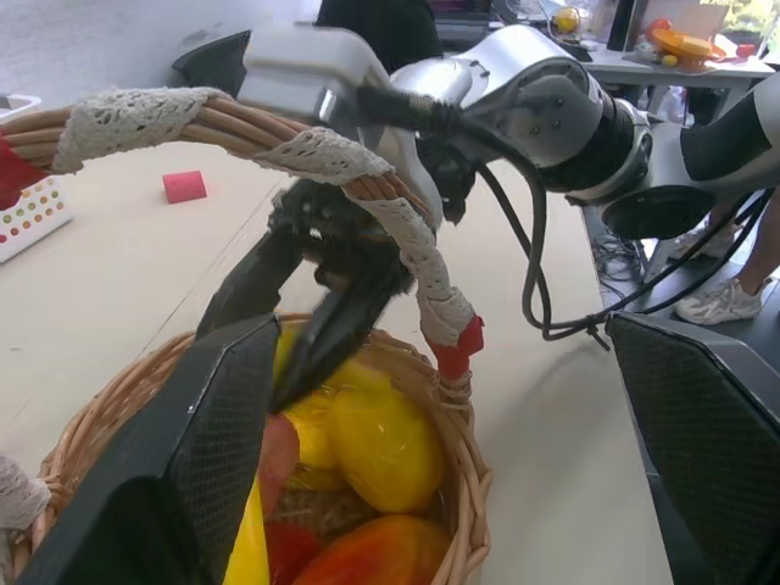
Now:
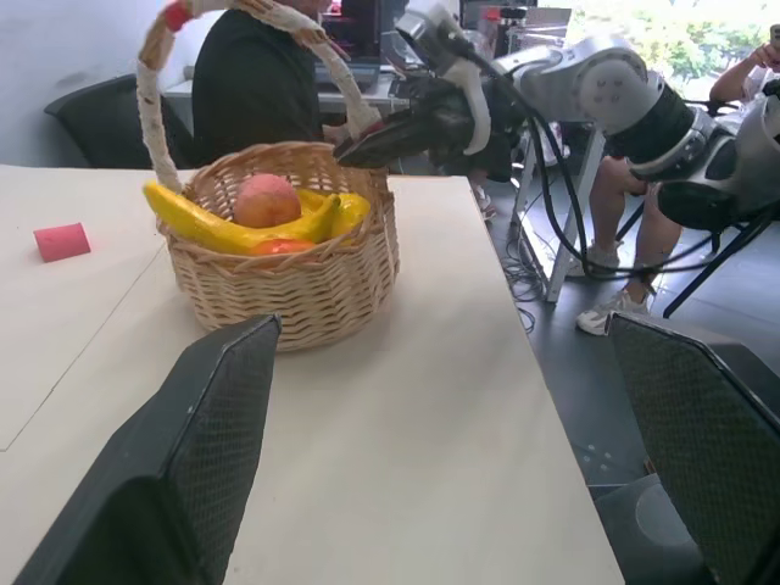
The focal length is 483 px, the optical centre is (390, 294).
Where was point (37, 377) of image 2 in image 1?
[161, 300]
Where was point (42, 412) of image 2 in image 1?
[164, 329]
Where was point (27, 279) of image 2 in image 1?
[155, 217]
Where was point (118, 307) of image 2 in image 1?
[228, 247]
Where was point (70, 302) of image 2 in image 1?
[188, 240]
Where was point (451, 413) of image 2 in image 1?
[516, 372]
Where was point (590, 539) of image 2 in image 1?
[635, 502]
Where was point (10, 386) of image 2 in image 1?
[141, 305]
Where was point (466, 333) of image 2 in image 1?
[541, 299]
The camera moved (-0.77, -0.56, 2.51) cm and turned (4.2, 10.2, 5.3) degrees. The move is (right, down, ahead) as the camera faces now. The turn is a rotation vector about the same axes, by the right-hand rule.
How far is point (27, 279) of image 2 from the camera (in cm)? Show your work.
Match in image 1: (155, 217)
Lens distortion: small
Corrected for the turn = (155, 217) rotated by (-4.2, -10.2, -5.3) degrees = (34, 275)
Shift in x = 34 - 27 = 7 px, too small to triangulate
Estimated depth ≈ 47.8 cm
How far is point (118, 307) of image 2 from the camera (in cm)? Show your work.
Match in image 1: (228, 247)
Lens distortion: small
Corrected for the turn = (228, 247) rotated by (-4.2, -10.2, -5.3) degrees = (124, 301)
Shift in x = 124 - 118 = 6 px, too small to triangulate
Estimated depth ≈ 44.0 cm
